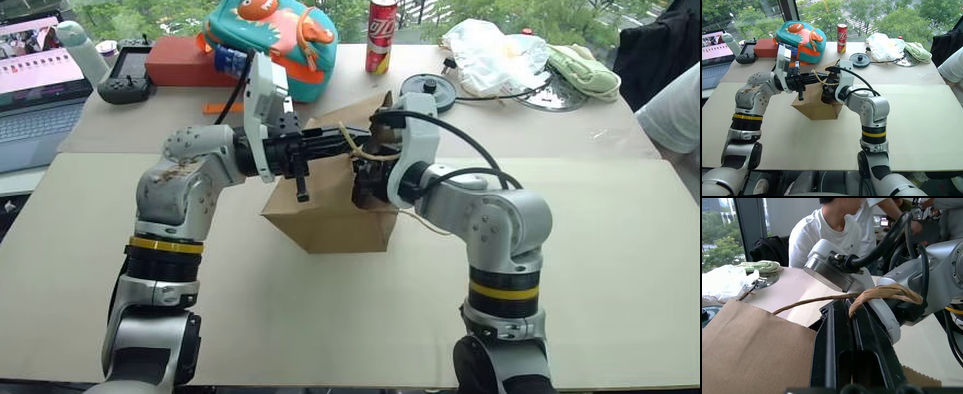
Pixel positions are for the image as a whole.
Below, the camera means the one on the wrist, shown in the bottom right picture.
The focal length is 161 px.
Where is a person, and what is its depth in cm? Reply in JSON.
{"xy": [828, 230], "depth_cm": 80.7}
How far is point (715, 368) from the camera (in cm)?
9.9
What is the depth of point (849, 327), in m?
0.07
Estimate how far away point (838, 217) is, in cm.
80.3
